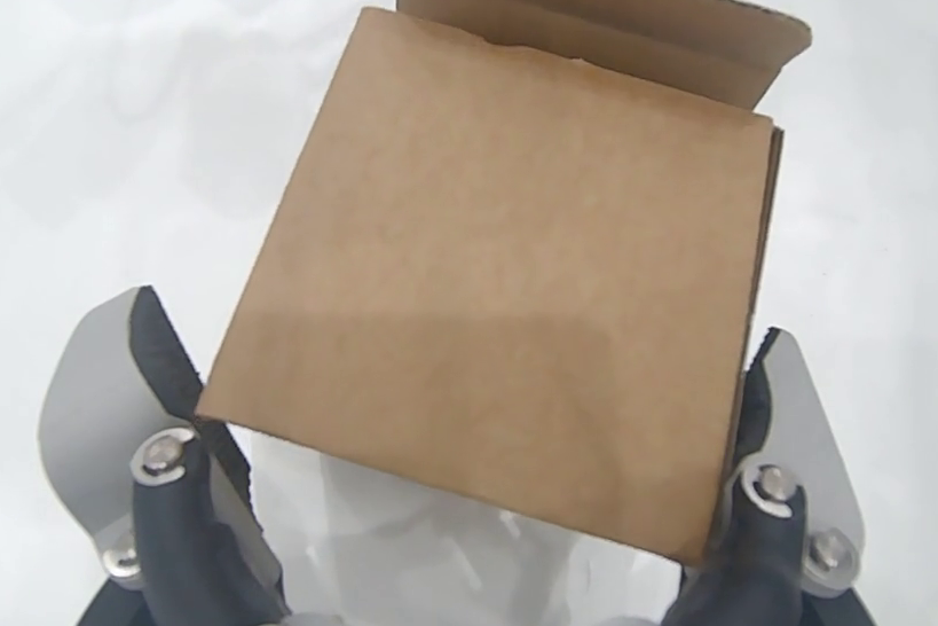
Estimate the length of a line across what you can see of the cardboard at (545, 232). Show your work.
True size ≈ 8.3 cm
Opposite edges: (300, 158), (753, 295)
Apparent size = √((753 - 300)² + (295 - 158)²) = 473 px
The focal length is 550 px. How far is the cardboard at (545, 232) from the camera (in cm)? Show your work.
Distance from the camera = focal length × true size / apparent size = 550 × 8.3 / 473 = 9.7 cm
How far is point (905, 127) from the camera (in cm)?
20.5
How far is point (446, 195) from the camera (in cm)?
9.7
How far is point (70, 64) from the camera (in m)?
0.197
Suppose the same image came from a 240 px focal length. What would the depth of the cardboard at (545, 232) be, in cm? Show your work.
Distance from the camera = focal length × true size / apparent size = 240 × 8.3 / 473 = 4.2 cm
